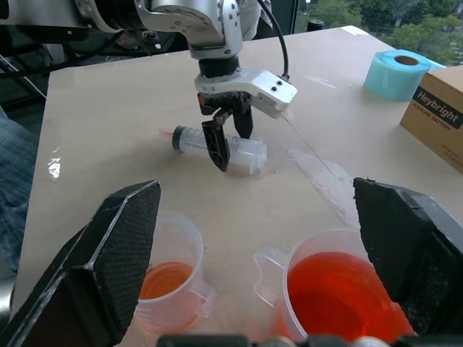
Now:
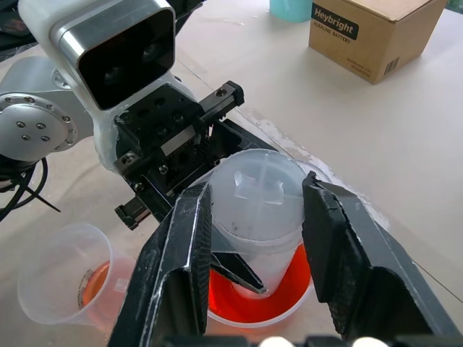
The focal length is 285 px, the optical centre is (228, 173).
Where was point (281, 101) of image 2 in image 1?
[366, 164]
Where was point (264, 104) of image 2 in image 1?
[348, 162]
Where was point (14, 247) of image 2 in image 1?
[76, 213]
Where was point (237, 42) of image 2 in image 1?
[329, 102]
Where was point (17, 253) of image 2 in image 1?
[76, 219]
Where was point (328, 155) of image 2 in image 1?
hidden
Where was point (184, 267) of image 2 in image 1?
on the gripper
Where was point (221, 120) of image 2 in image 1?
moved
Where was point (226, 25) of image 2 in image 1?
[321, 86]
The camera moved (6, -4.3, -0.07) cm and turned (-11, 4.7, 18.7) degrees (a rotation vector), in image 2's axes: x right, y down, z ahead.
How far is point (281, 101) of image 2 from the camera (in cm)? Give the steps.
Same point in image 1: (366, 164)
Lens distortion: small
With the camera's turn undone = (366, 164) rotated by (11, -4.7, -18.7) degrees = (324, 70)
Shift in x = 324 − 281 = 43 px
Pixels from centre = 324 − 228 = 96 px
Depth = (focal length × move right − pixels from centre × move ahead) ÷ shift = (285 × 6 − 96 × (-0.07)) ÷ 43 = (1710 − (-6.72)) ÷ 43 = 1716.72 ÷ 43 = 39.9 cm
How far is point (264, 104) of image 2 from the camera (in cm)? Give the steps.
Same point in image 1: (348, 162)
Lens distortion: small
With the camera's turn undone = (348, 162) rotated by (11, -4.7, -18.7) degrees = (307, 73)
Shift in x = 307 − 264 = 43 px
Pixels from centre = 307 − 228 = 79 px
Depth = (focal length × move right − pixels from centre × move ahead) ÷ shift = (285 × 6 − 79 × (-0.07)) ÷ 43 = (1710 − (-5.53)) ÷ 43 = 1715.53 ÷ 43 = 39.9 cm
